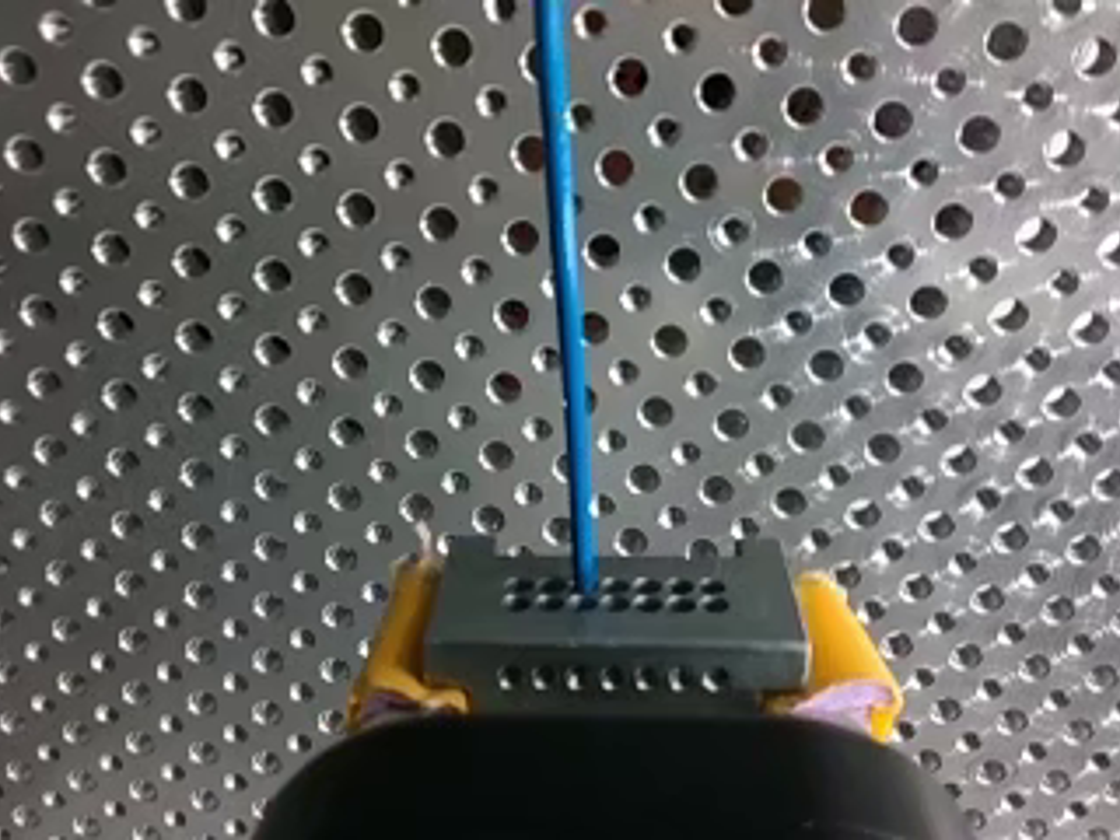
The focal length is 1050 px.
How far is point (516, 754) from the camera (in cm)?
8.0
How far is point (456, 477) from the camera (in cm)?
29.0
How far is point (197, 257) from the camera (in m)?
0.268
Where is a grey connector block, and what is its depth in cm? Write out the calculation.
Position in the image: (684, 638)
Edges: (432, 626), (803, 626)
Size in the image = 803 - 432 = 371 px
Real size ~ 4.1 cm
Distance = focal length * real size / size in the image = 1050 * 4.1 / 371 = 11.6 cm
